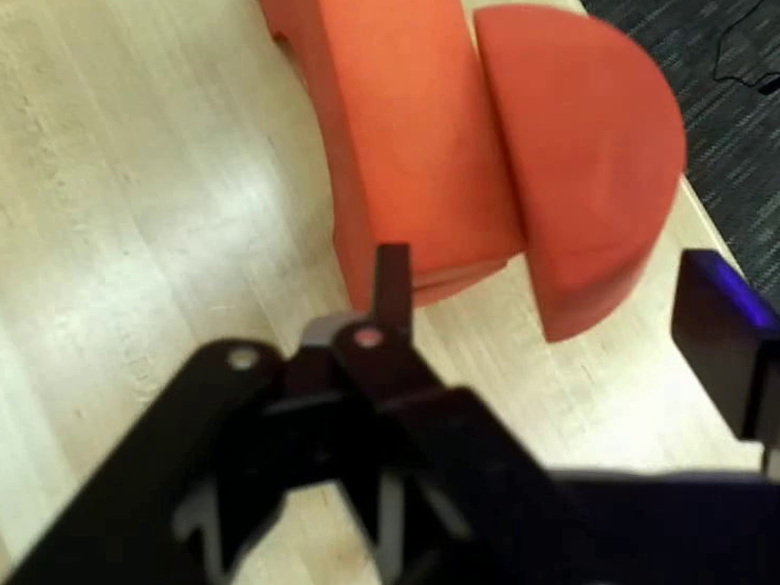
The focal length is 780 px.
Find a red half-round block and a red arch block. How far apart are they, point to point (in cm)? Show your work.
Red half-round block: at (596, 142), depth: about 18.4 cm
Red arch block: at (388, 37), depth: about 19.7 cm
Gap across the image: about 5.7 cm
Depth gap = 19.7 - 18.4 = 1.3 cm
Distance = sqrt(gap across the image^2 + depth gap^2) = sqrt(5.7^2 + 1.3^2) = 5.8 cm
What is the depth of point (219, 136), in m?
0.302
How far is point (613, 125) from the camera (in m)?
0.185
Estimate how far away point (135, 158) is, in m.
0.295
